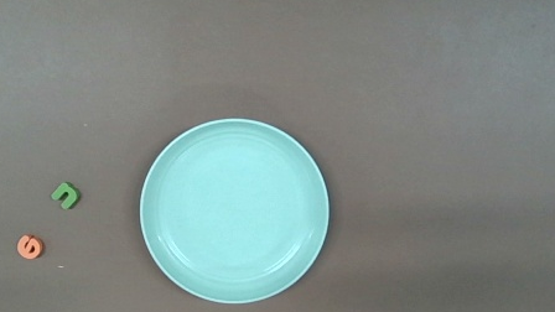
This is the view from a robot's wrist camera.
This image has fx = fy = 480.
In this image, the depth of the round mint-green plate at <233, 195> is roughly 0.52 m.
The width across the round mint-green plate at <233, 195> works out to 0.20 m.
